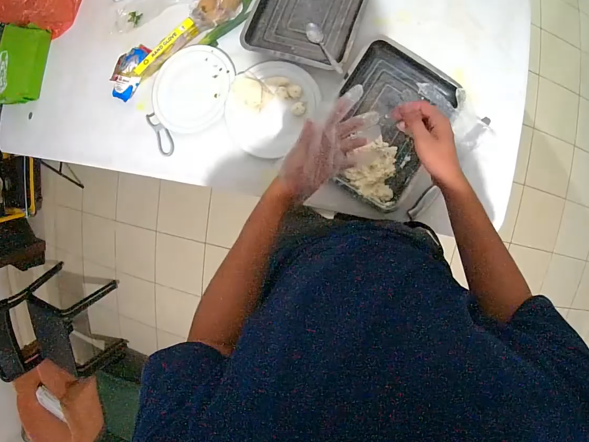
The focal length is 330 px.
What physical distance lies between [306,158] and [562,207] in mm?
1620

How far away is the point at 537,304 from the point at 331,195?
0.460 m

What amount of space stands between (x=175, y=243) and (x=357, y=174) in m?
1.160

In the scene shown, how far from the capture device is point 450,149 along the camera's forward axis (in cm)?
42.5

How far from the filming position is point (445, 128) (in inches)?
16.76

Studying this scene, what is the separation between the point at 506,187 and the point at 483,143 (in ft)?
0.411

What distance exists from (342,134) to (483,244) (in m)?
0.276

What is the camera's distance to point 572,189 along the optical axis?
1.271 metres

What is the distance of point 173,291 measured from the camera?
1.636 m

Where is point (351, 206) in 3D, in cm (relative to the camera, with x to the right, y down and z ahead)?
(12.2, -3.1, 68.7)

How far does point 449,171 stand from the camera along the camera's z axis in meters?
0.421

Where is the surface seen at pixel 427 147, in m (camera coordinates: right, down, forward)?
(0.188, -0.106, 0.427)

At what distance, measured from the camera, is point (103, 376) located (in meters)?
1.442

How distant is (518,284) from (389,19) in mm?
651

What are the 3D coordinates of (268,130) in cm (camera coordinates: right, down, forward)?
(-5.9, -20.2, 70.7)

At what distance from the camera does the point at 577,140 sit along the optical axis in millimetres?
1209

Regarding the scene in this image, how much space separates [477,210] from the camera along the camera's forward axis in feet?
1.369

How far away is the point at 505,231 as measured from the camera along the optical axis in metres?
1.357
